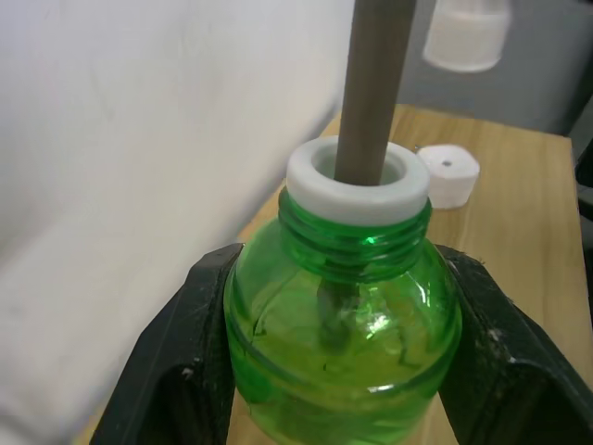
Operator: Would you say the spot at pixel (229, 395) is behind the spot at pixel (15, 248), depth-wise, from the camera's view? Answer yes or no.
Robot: no
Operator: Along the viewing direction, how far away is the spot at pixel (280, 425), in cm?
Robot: Looks like 6.8 centimeters.
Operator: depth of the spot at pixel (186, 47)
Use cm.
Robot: Around 22.9 centimeters.
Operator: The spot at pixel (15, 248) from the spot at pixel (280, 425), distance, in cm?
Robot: Just about 15.7 centimeters.
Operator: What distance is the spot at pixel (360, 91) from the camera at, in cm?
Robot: 5.6 centimeters from the camera.
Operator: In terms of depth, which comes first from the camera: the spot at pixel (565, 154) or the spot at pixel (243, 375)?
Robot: The spot at pixel (243, 375), I think.
